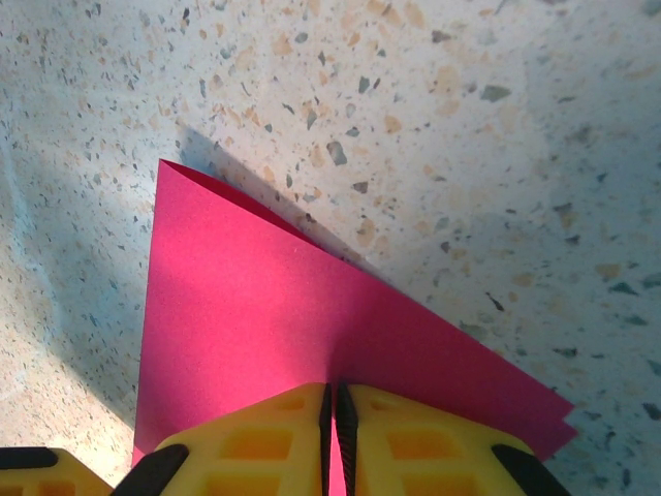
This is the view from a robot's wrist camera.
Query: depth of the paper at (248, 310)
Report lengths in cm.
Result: Roughly 9.7 cm
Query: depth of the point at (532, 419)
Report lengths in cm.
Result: Roughly 6.8 cm
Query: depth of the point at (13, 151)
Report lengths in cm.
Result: Roughly 14.2 cm
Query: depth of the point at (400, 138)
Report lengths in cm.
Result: Roughly 6.8 cm
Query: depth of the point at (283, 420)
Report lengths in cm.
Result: Roughly 7.0 cm
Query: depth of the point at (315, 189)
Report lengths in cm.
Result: Roughly 7.9 cm
